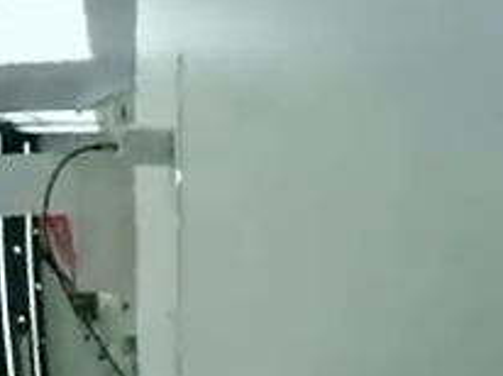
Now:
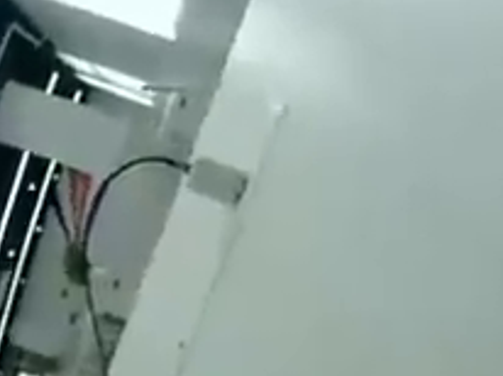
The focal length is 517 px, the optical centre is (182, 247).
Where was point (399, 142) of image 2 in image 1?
[256, 11]
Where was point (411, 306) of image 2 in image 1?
[308, 137]
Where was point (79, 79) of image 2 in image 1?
[22, 131]
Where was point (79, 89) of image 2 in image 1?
[26, 140]
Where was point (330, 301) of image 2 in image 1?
[254, 186]
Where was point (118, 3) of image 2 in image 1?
[28, 45]
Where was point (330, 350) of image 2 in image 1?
[268, 228]
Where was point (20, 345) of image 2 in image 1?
out of view
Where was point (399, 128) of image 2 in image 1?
out of view
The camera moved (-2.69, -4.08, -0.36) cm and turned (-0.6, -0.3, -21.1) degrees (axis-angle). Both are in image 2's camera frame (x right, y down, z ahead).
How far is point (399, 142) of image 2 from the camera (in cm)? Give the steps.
Same point in image 1: (256, 11)
Lens distortion: too large to triangulate
Depth by eye ≈ 21.3 cm
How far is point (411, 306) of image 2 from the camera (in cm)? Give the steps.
Same point in image 1: (308, 137)
Lens distortion: too large to triangulate
Depth by eye ≈ 16.7 cm
